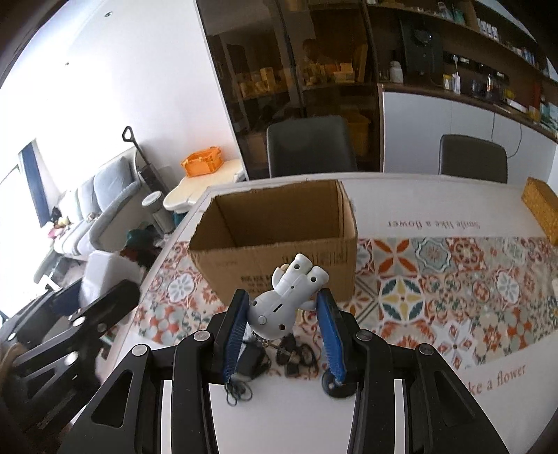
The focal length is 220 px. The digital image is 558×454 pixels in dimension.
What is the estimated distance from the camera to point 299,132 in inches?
34.61

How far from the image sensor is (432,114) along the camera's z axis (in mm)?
731

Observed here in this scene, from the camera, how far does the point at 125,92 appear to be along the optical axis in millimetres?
1226

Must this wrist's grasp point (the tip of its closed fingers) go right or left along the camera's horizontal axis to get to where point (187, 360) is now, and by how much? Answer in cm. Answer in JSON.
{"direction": "left", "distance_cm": 3.3}

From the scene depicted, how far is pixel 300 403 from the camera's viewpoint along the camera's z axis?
0.243m

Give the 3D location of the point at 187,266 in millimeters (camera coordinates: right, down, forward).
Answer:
(-235, 64, 492)

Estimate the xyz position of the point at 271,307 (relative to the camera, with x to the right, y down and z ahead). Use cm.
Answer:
(-0.5, 3.4, 10.7)

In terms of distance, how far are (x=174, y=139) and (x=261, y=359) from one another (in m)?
1.902

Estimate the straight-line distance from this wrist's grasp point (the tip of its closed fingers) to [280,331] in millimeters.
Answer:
24

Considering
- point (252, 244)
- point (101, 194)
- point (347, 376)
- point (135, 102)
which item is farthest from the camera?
point (101, 194)

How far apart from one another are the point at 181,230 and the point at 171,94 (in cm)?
145.2

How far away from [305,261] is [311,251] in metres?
0.138

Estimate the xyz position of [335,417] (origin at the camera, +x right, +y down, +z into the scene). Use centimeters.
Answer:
(7.4, 24.5, 21.6)

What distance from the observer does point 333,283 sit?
0.306m

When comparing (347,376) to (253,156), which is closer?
(347,376)

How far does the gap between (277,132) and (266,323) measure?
0.951 m

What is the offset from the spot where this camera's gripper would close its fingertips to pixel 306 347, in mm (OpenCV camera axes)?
(36, 129, 174)

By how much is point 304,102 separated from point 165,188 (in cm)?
149.1

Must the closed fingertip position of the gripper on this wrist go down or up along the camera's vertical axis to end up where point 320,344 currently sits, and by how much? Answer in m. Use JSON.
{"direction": "down", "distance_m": 0.125}

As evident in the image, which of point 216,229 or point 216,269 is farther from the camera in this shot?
point 216,229

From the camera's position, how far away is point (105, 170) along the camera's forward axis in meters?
1.656

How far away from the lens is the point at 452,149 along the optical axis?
514mm

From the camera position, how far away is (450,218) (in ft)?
1.396

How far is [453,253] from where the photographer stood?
1.163ft

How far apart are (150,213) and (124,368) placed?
1.746 metres

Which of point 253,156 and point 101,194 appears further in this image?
point 101,194

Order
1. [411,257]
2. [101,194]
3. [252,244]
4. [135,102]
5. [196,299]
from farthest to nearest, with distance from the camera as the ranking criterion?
1. [101,194]
2. [135,102]
3. [252,244]
4. [196,299]
5. [411,257]
